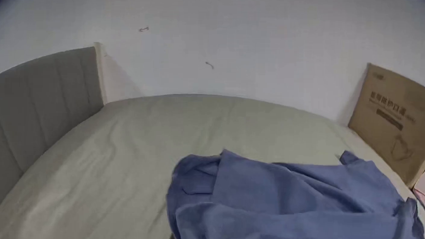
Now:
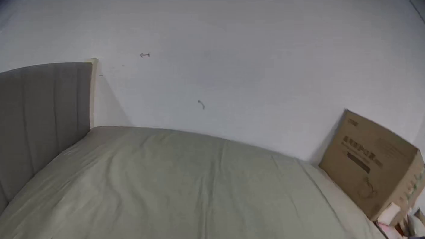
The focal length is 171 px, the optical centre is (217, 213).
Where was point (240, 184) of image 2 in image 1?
[249, 132]
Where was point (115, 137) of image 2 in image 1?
[125, 107]
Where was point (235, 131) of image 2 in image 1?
[250, 89]
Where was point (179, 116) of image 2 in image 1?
[189, 80]
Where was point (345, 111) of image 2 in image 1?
[369, 65]
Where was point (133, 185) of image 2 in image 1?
[131, 140]
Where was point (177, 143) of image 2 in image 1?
[186, 104]
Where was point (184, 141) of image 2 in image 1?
[193, 102]
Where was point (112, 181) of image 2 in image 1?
[113, 139]
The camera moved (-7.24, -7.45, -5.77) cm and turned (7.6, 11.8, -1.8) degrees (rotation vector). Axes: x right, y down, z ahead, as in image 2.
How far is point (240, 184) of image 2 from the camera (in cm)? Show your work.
Same point in image 1: (249, 132)
Lens distortion: too large to triangulate
Depth by eye ≈ 53.5 cm
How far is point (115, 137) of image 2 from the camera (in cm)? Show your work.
Same point in image 1: (125, 107)
Lens distortion: too large to triangulate
Depth by eye ≈ 61.7 cm
